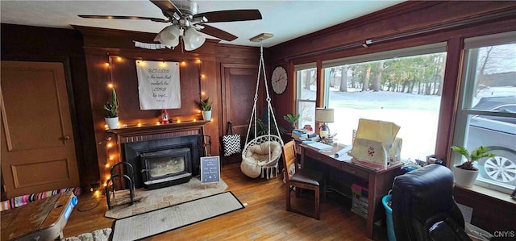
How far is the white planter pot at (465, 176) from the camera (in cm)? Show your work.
Opposite edges: (453, 171), (478, 171)
Actual span ≈ 23.2 cm
Apparent span = 478 − 453 = 25 px
Focal length ≈ 210 px
Depth = focal length × actual span / apparent span = 210 × 23.2 / 25 = 194.9 cm
